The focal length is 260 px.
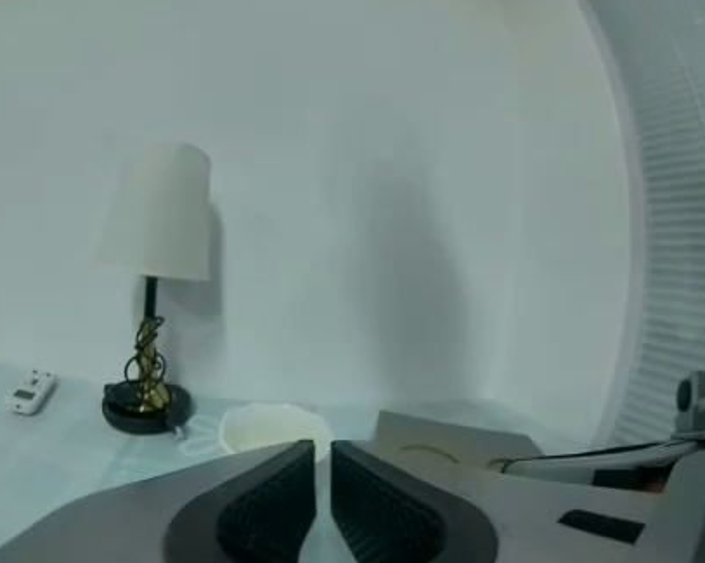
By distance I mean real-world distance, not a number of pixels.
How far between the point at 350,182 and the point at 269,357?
0.347m

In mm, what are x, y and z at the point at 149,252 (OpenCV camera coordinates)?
(-223, -39, 242)

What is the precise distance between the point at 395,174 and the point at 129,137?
492 mm

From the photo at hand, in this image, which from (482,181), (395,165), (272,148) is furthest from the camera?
(482,181)

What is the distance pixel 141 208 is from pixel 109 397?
0.252 metres

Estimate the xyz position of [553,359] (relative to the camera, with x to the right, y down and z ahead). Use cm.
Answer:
(44.8, 15.8, 50.0)

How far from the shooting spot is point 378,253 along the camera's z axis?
1.624ft

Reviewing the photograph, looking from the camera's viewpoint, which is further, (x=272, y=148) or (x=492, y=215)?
(x=492, y=215)

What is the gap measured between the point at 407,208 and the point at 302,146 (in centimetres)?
23.0

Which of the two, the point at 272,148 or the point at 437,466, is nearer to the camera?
the point at 437,466

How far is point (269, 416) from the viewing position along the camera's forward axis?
9.39 inches

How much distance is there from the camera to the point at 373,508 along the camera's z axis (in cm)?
7.1

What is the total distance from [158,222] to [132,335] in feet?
0.752

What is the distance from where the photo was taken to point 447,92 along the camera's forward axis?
0.555 meters

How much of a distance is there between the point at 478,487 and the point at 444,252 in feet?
1.732

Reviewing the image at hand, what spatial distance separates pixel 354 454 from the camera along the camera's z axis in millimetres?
90

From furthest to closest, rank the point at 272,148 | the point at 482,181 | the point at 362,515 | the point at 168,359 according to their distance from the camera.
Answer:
1. the point at 482,181
2. the point at 272,148
3. the point at 168,359
4. the point at 362,515

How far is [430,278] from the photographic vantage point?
538 millimetres

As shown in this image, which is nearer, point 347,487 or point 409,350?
point 347,487

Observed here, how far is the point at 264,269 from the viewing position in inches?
16.59

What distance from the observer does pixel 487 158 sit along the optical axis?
0.596m

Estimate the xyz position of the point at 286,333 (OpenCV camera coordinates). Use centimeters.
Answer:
(-11.3, 8.9, 43.5)

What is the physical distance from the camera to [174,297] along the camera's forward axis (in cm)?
36.8
